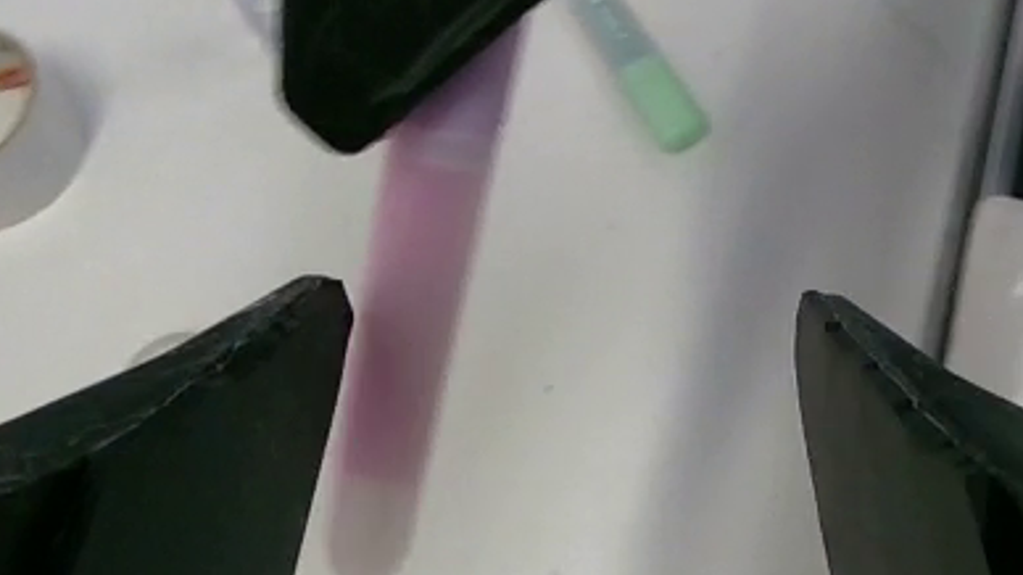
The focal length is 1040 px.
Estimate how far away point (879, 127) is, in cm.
46.6
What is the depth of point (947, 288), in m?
0.431
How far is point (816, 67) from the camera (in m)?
0.484
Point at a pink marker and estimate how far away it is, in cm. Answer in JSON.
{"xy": [438, 156], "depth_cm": 14.1}
